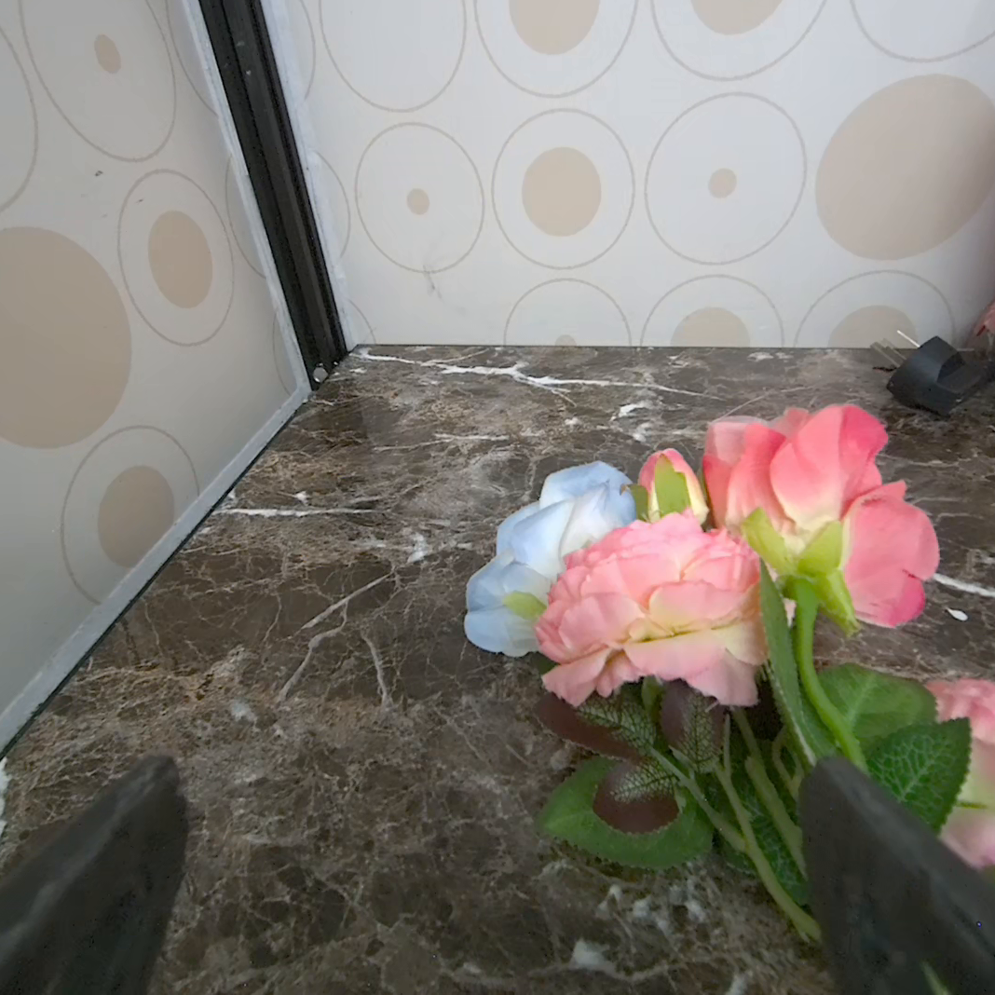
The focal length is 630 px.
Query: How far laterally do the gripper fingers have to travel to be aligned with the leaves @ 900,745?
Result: Right by 10.7 cm.
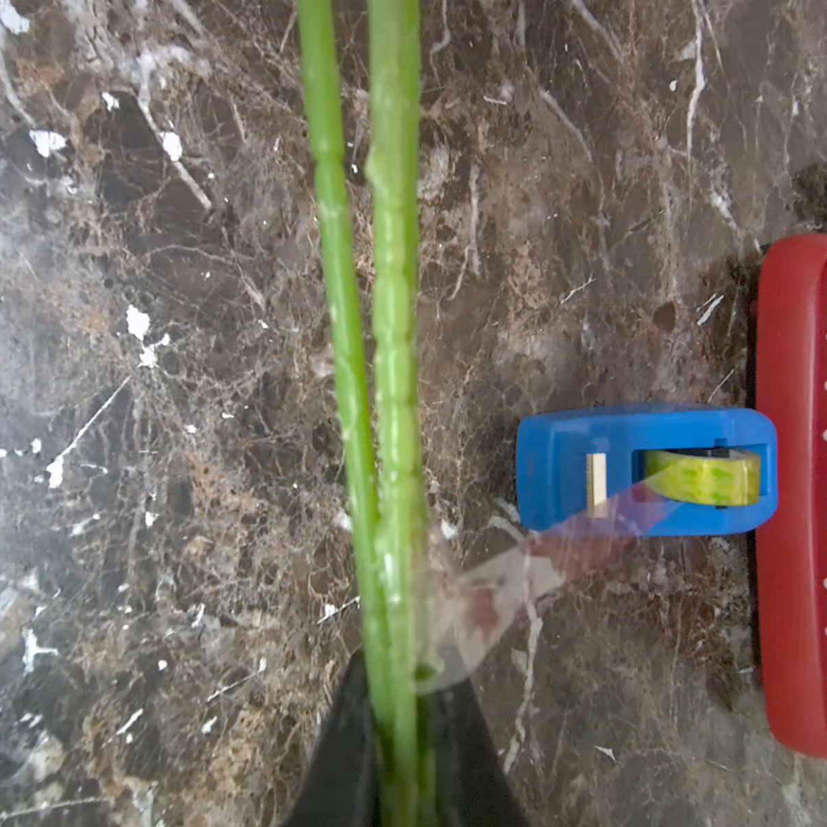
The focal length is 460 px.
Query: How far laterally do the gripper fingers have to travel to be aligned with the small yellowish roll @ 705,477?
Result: Right by 12.4 cm.
